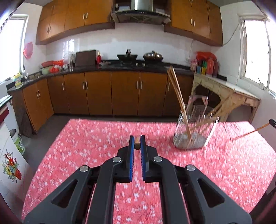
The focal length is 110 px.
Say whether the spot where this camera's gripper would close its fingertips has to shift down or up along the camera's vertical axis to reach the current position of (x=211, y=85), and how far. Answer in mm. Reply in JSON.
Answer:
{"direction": "up", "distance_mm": 327}

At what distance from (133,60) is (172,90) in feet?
2.350

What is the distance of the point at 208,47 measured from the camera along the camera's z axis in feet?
5.120

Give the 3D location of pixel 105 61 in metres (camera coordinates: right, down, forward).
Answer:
(-0.555, -0.881, 1.649)

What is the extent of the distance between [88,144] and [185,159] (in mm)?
318

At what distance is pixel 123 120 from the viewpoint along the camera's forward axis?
5.111 ft

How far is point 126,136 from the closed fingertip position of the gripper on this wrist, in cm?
24.9

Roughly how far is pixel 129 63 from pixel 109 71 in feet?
1.238

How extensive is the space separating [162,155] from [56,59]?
96.30 inches

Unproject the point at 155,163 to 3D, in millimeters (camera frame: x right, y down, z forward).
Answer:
(13, 39, 72)

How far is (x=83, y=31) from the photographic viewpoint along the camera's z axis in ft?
4.219

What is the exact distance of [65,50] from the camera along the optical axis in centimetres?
147.0

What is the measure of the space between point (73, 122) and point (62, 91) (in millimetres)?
1310

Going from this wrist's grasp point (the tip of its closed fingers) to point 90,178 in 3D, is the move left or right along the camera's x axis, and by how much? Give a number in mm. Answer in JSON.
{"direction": "left", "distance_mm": 33}

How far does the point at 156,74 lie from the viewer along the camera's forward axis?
4.298 feet

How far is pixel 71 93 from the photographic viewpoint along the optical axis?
1.344m

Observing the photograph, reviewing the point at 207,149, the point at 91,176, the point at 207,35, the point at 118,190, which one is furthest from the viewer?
the point at 207,35

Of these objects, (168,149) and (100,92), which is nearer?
(168,149)

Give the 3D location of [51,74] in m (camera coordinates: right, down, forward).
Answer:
(-1.419, -0.622, 1.234)

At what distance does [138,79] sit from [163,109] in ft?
1.973

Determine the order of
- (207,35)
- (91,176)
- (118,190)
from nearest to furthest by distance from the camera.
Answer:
(91,176)
(118,190)
(207,35)

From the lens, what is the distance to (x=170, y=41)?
1548 mm

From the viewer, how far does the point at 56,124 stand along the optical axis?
1.265 meters

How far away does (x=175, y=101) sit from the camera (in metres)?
1.507

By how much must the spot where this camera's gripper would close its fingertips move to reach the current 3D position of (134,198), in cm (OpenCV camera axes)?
(-0.7, 15.8, 4.8)

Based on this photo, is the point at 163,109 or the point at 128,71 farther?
the point at 163,109

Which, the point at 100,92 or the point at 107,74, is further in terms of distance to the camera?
the point at 100,92
